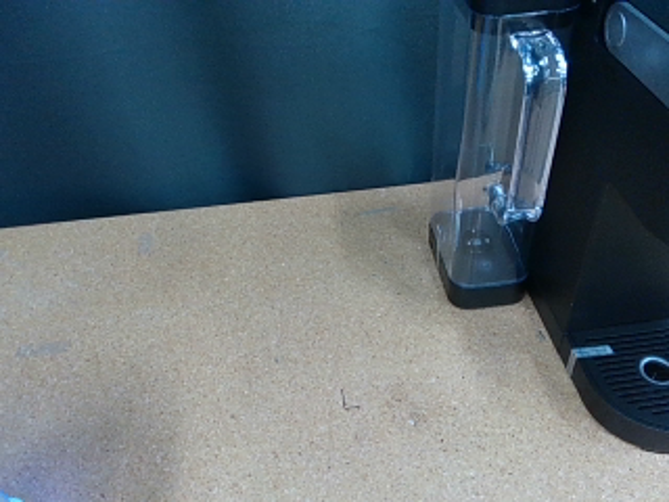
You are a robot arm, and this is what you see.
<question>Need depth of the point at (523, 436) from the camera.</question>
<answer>0.52 m.</answer>
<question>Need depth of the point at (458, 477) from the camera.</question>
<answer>0.49 m.</answer>
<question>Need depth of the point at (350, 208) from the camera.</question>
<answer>0.75 m.</answer>
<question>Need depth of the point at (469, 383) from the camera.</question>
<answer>0.56 m.</answer>
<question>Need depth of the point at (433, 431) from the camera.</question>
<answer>0.53 m.</answer>
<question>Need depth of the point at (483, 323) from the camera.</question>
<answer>0.61 m.</answer>
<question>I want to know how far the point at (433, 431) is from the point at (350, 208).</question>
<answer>0.31 m.</answer>
